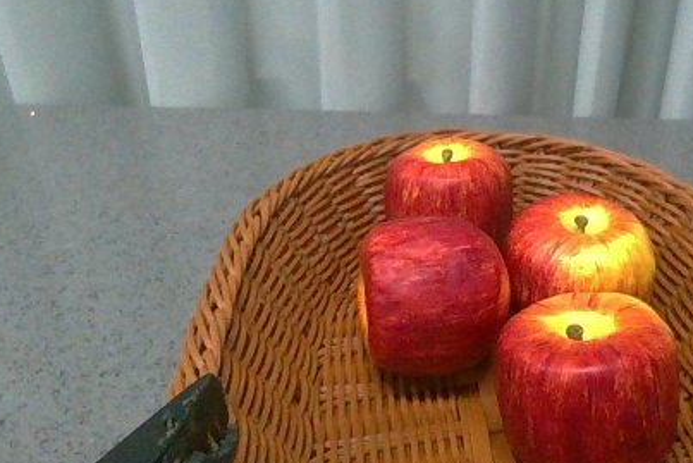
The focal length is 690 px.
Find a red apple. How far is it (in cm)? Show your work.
Location: (587, 377)
Opposite edges: (497, 391), (678, 391)
Size in the image = 678 − 497 = 181 px
True size ≈ 6.3 cm
Distance = focal length × true size ÷ size in the image = 690 × 6.3 ÷ 181 = 24.0 cm
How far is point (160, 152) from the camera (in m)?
0.56
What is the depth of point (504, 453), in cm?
27.2
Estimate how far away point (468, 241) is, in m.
0.29
